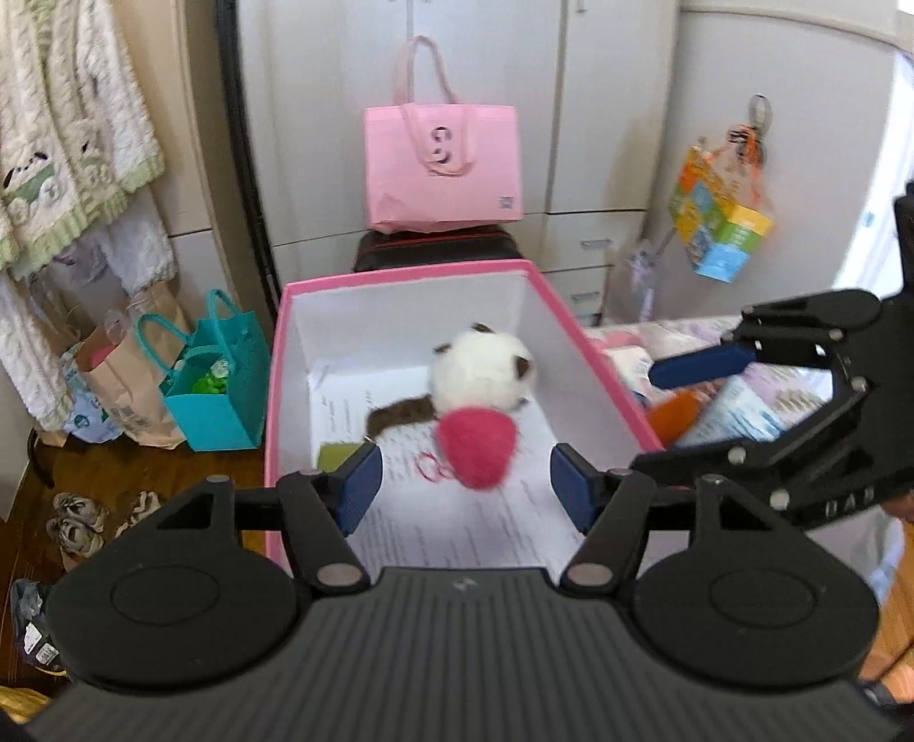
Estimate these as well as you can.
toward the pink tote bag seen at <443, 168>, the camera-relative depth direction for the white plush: farther
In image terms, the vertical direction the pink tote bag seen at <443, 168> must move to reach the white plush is down.
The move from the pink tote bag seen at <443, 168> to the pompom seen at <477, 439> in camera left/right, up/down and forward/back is 4.8 centimetres right, 42.7 centimetres down and 50.3 centimetres back.
